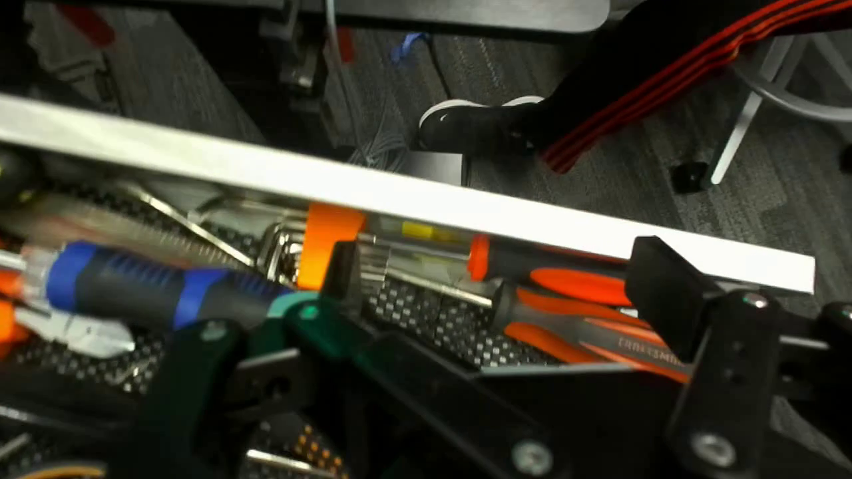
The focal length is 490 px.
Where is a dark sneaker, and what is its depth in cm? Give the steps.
Pixel: (466, 127)
Edges: (481, 104), (481, 156)
Span in the image = 156 - 104 = 52 px
Actual span: about 11.2 cm
Depth = focal length * actual span / span in the image = 490 * 11.2 / 52 = 105.5 cm
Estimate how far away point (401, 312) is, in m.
0.294
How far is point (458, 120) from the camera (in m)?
1.083
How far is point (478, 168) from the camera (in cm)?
114.0
